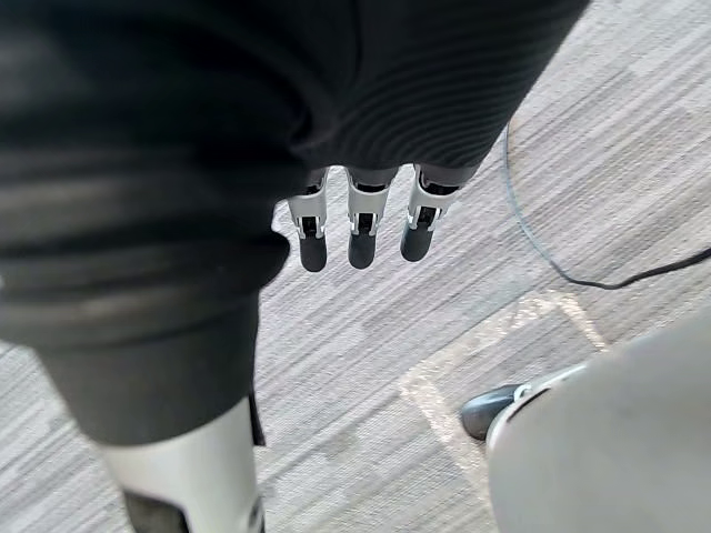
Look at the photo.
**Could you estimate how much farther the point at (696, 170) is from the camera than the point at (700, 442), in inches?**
14.1 in

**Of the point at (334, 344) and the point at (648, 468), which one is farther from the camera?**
the point at (334, 344)

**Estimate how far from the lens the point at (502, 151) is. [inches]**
22.3 in

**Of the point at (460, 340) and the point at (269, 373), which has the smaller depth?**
the point at (460, 340)

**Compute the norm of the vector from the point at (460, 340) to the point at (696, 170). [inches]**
16.9 in

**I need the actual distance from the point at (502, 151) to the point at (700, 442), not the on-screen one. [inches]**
21.0 in

